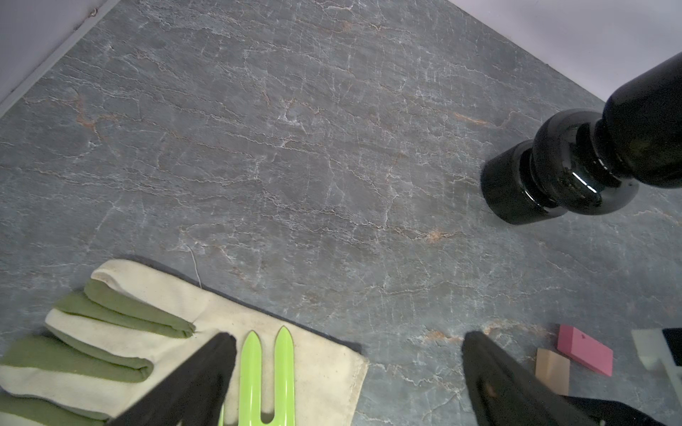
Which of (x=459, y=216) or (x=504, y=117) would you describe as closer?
(x=459, y=216)

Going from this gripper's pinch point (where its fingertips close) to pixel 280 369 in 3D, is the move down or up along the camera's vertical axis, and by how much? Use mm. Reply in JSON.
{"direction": "down", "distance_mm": 75}

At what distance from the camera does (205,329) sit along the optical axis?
197 millimetres

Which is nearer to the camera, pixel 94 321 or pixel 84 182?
pixel 94 321

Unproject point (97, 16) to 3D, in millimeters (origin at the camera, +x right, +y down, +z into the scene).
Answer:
(-256, -187, 247)

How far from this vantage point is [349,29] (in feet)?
1.052

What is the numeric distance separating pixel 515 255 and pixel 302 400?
282 mm

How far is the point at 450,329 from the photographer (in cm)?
25.4

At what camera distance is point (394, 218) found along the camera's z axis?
0.885 ft

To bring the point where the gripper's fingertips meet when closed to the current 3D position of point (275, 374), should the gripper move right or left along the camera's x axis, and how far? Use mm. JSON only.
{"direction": "left", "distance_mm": 57}

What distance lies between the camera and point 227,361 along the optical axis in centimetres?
9.4

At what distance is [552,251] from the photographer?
312 mm

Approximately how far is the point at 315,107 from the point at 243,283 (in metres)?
0.194

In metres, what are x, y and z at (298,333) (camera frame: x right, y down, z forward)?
(-0.041, 0.104, 0.215)

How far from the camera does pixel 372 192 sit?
0.271m

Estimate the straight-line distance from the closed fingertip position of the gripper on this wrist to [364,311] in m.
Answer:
0.151

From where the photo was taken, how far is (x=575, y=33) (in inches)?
15.12

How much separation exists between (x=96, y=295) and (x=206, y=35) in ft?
0.859

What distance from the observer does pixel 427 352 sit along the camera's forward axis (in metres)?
0.242

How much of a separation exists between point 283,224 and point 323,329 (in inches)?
4.00

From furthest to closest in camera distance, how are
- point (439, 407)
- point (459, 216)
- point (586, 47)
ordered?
point (586, 47) → point (459, 216) → point (439, 407)

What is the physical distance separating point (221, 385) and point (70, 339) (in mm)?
175

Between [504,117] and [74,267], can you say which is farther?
[504,117]

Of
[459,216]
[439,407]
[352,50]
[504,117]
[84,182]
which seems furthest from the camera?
[504,117]

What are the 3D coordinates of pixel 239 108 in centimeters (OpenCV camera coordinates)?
(-11.3, -10.2, 25.8)

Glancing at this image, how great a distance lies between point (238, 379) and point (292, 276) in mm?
86

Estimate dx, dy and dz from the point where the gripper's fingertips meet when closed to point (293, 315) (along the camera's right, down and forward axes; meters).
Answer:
(-0.047, 0.041, 0.127)
